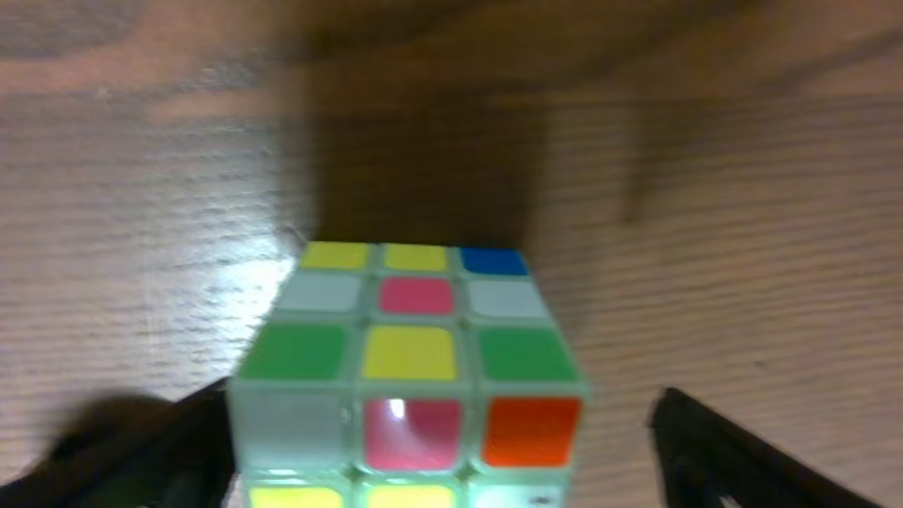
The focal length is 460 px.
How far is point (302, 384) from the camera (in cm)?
6.8
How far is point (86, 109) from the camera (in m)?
0.10
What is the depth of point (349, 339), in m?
0.08
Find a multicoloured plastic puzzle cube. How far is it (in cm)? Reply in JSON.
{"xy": [409, 390], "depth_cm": 6.8}
